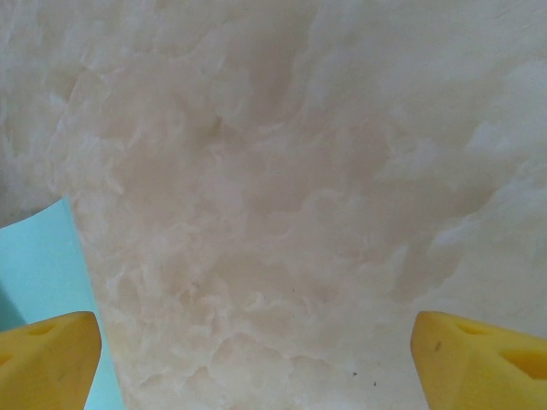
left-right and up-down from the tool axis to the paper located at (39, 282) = 17.0cm to the left, 11.4cm down
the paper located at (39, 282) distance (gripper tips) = 25.8cm
